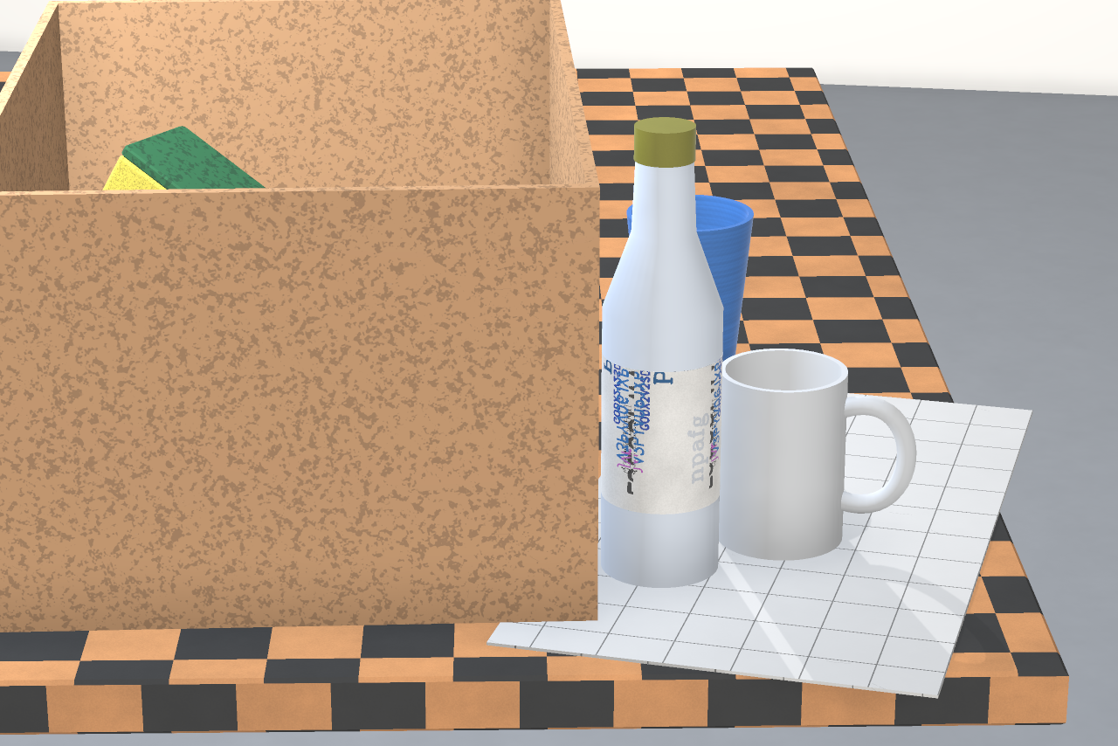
**Out of the mug near (795, 453) and the spot at pixel (725, 336), which is closer in?
[a] the mug near (795, 453)
[b] the spot at pixel (725, 336)**
[a] the mug near (795, 453)

**Out of the spot at pixel (595, 115) and the bottle near (661, 378), which is closer in?
[a] the spot at pixel (595, 115)
[b] the bottle near (661, 378)**
[b] the bottle near (661, 378)

**Report the depth value at the spot at pixel (535, 533).
[a] 2.84m
[b] 1.40m
[c] 0.34m
[d] 0.69m**
[b] 1.40m

**camera to the spot at pixel (183, 173) distance pls
[a] 1.56m
[b] 1.06m
[c] 2.31m**
[a] 1.56m

**Quick one: depth of the spot at pixel (424, 541)?
[a] 1.40m
[b] 2.17m**
[a] 1.40m

**Straight-line distance, the bottle near (661, 378) to the spot at pixel (424, 541)?
[a] 0.14m
[b] 0.10m**
[a] 0.14m

